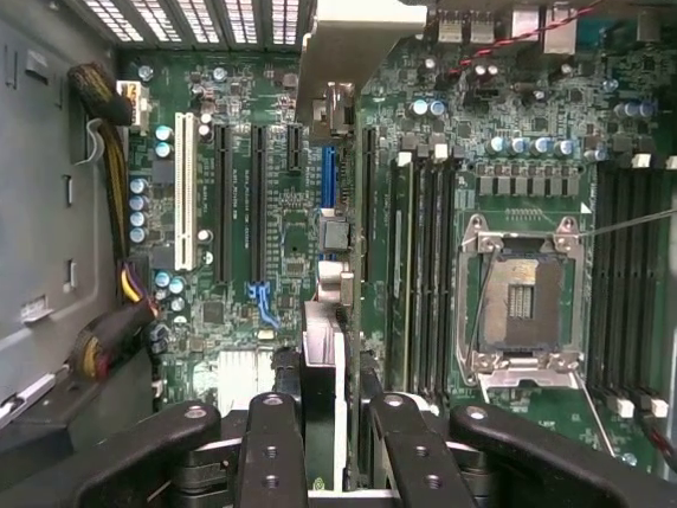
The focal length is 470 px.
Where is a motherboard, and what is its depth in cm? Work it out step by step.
Pixel: (489, 158)
Endpoints: (131, 234), (665, 255)
Size in the image = √((665 - 131)² + (255 - 234)²) = 534 px
Actual size ≈ 31.6 cm
Distance = focal length × actual size / size in the image = 470 × 31.6 / 534 = 27.8 cm
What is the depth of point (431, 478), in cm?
7.7
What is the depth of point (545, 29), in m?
0.218
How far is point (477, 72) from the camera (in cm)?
25.9
